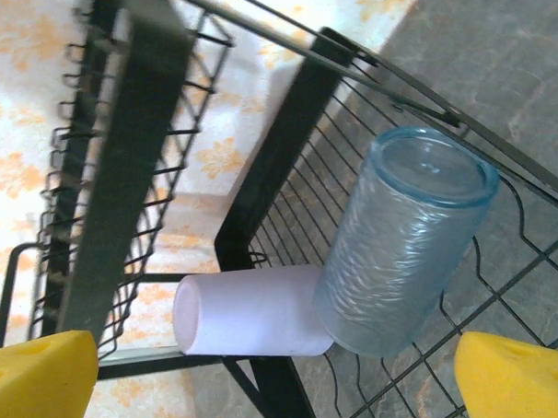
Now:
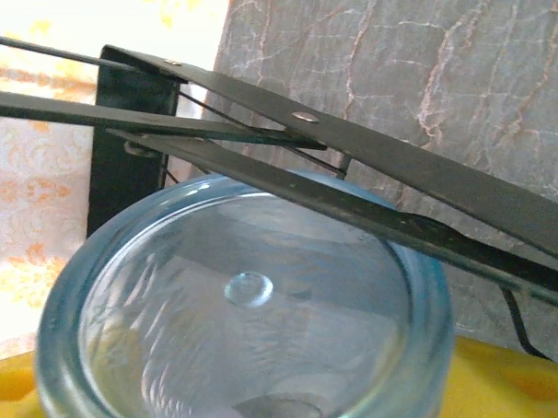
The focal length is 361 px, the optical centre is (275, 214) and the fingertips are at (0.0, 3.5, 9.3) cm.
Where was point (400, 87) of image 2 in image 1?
[504, 103]
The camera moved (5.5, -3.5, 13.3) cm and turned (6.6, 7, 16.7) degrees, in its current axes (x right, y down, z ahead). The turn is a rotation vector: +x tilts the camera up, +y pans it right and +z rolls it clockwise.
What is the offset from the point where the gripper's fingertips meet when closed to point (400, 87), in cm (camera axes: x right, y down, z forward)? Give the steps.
In image 1: (504, 103)
Lens distortion: small, but the point shifts too little to triangulate reliably
Depth by eye ≈ 13.8 cm
Right of the camera = (x - centre x) * depth / focal length = (400 - 275) * 13.8 / 361 = 4.8 cm
Down from the camera = (y - centre y) * depth / focal length = (87 - 214) * 13.8 / 361 = -4.9 cm
From the fingertips = (right, down, depth) - fingertips = (4.8, -4.9, 13.8) - (0.0, 3.5, 9.3) = (4.8, -8.4, 4.5) cm
Between the fingers? no
